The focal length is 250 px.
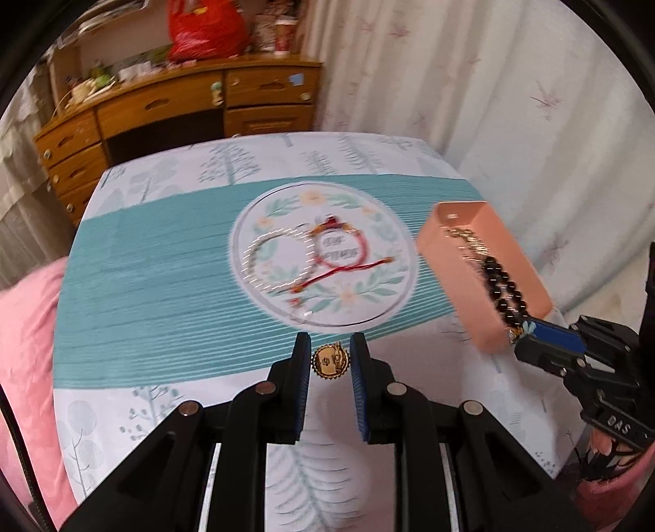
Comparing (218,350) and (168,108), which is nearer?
(218,350)

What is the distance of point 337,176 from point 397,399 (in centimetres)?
31.8

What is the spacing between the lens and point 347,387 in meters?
0.184

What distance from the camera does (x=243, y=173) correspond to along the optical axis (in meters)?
0.307

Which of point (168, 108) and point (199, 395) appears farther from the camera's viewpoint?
point (168, 108)

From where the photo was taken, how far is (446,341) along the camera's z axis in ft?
0.716

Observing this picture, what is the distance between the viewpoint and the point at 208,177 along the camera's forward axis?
294 millimetres

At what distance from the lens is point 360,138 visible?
421 millimetres

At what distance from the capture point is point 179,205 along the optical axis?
0.259 meters

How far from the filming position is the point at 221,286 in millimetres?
214

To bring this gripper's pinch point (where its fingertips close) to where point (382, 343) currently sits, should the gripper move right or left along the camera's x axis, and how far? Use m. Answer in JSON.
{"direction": "right", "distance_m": 0.048}

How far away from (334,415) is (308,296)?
10.4 centimetres

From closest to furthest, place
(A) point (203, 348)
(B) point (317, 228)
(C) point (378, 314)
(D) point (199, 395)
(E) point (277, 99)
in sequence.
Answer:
(D) point (199, 395)
(A) point (203, 348)
(C) point (378, 314)
(B) point (317, 228)
(E) point (277, 99)

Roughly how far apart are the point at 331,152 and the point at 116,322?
376 mm

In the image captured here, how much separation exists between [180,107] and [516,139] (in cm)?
94.0

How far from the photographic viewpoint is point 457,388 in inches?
7.59

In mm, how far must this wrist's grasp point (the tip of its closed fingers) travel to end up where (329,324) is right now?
81

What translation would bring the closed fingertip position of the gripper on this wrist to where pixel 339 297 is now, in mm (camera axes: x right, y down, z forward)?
(13, -17, 97)

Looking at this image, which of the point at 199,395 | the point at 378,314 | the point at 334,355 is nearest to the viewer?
the point at 334,355

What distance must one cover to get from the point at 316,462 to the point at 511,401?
20.7 centimetres

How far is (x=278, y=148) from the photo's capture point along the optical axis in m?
0.355

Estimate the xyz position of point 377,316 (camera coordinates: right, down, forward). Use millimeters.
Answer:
(46, 36, 222)

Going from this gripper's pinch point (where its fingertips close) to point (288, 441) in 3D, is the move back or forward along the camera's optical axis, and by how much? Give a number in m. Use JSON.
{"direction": "back", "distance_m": 0.063}

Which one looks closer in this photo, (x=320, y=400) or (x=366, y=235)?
(x=320, y=400)

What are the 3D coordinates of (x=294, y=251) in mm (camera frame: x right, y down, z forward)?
(-31, -25, 248)

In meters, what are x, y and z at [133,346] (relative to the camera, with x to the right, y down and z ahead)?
(-0.167, 0.059, 0.165)

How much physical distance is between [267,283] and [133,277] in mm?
143
